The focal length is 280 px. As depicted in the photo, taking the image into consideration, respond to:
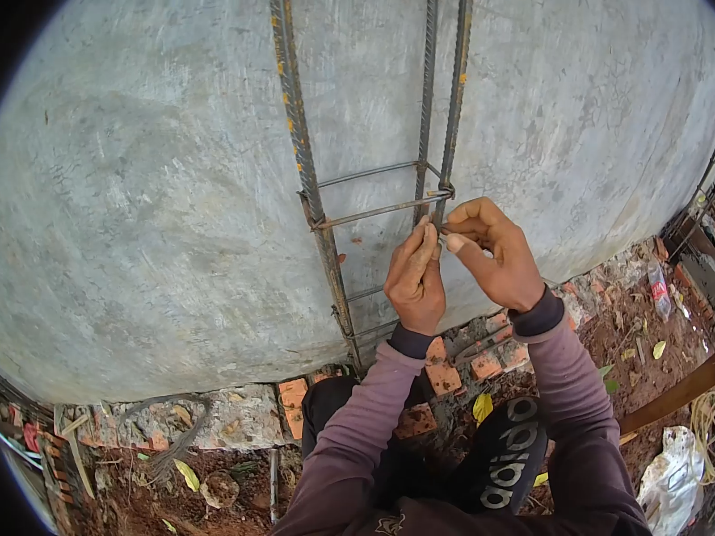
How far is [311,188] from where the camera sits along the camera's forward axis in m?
0.210

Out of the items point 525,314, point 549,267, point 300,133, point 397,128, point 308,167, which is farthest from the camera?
point 549,267

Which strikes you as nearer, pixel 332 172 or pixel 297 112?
pixel 297 112

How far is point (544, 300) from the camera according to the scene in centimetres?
23.3

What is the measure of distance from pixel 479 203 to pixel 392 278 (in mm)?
134

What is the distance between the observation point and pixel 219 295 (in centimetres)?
39.2

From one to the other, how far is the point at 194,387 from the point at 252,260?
0.533 m

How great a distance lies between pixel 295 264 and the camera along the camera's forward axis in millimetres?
388

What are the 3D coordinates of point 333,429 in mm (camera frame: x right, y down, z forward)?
(-37, 220, 329)

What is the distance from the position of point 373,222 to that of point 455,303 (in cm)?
39.2

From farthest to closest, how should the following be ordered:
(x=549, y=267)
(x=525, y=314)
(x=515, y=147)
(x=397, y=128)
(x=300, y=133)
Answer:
(x=549, y=267) > (x=515, y=147) > (x=397, y=128) > (x=525, y=314) > (x=300, y=133)

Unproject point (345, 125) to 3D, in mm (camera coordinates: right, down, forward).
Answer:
(-15, -144, 251)

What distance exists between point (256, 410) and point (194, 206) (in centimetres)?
59.0

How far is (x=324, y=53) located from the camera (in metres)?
0.186

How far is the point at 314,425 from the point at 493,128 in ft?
1.863

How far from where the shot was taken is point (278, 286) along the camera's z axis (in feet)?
1.365

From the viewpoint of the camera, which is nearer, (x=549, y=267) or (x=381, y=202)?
(x=381, y=202)

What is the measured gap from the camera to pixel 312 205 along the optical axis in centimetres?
22.4

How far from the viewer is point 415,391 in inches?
28.76

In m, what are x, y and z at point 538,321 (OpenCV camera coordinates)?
(0.183, 0.055, 0.232)

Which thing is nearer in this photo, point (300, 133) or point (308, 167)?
point (300, 133)

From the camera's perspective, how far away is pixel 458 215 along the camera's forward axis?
0.917ft

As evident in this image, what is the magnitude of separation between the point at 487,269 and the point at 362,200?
0.564 ft
